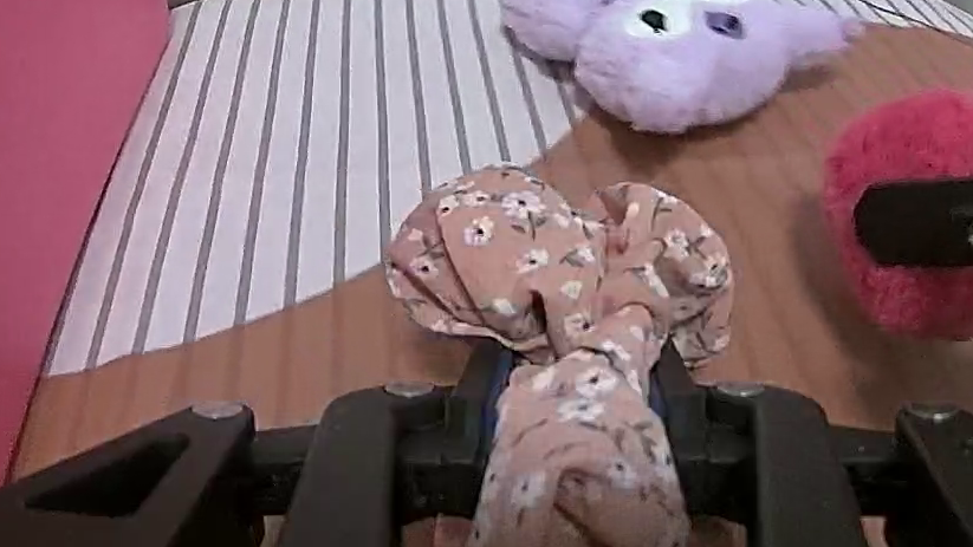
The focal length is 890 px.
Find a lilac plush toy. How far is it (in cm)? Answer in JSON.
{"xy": [672, 57], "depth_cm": 26.2}
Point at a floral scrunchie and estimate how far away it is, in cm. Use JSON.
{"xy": [579, 500], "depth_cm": 9.3}
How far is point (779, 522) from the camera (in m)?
0.07
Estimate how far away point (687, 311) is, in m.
0.15
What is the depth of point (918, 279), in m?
0.18
